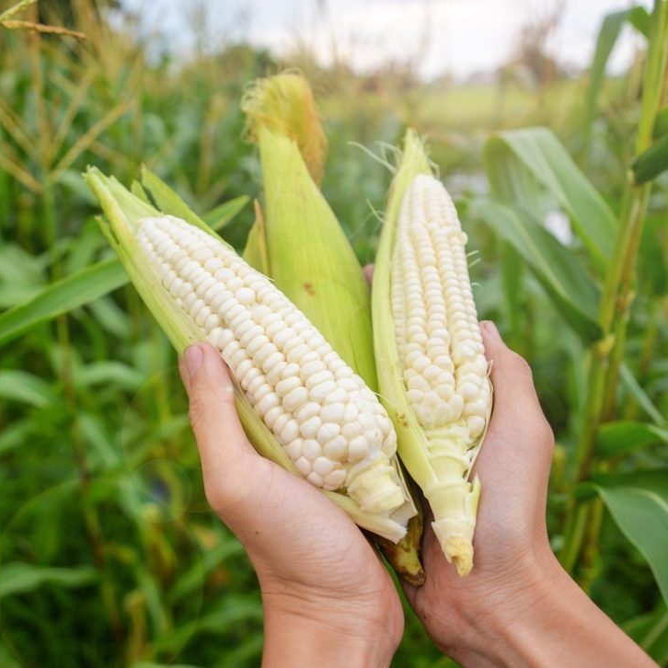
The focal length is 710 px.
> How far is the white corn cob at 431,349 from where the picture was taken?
Roughly 30.3 centimeters
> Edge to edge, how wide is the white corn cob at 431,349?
Roughly 4.6 centimeters
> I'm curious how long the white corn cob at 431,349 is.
Roughly 19.0 centimeters
